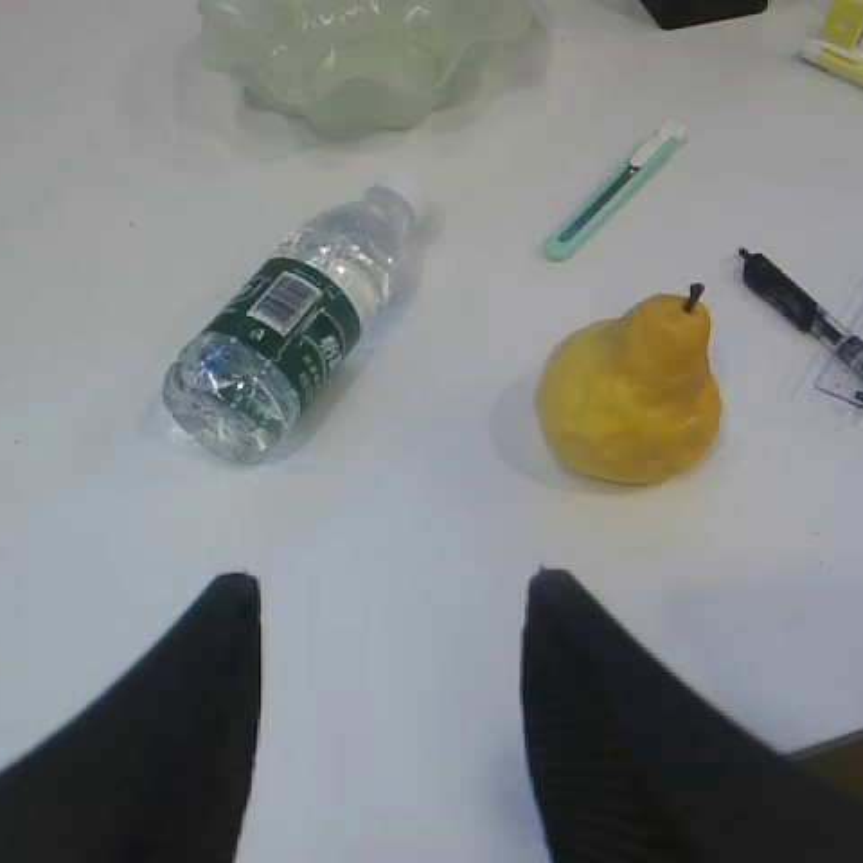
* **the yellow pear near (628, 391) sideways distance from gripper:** right: 3.8 inches
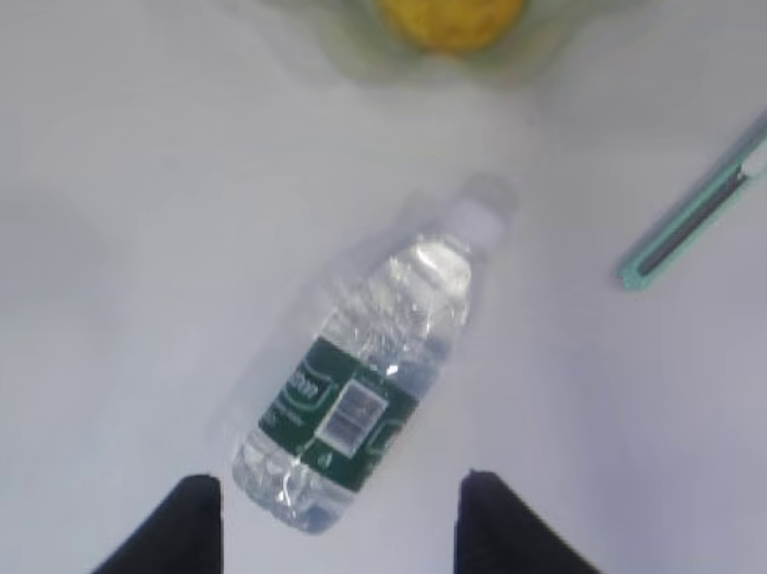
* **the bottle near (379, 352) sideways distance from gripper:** right: 0.9 inches
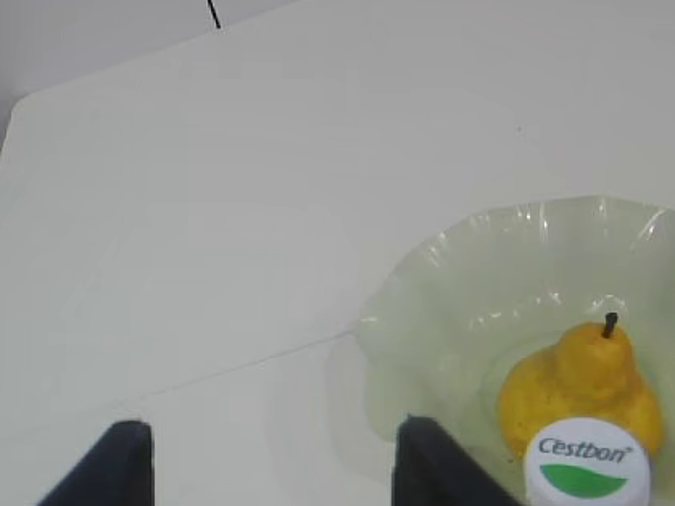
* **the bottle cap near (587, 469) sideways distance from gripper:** right: 3.4 inches
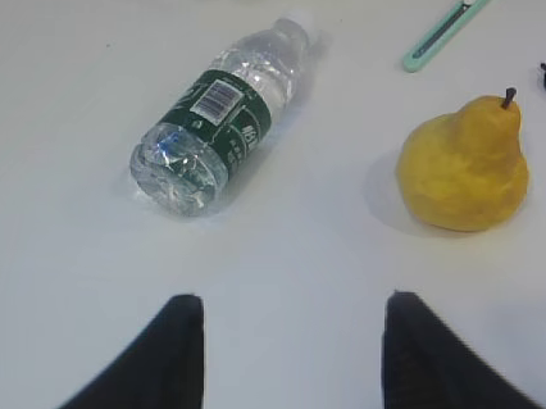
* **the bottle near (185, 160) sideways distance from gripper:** left: 2.5 inches
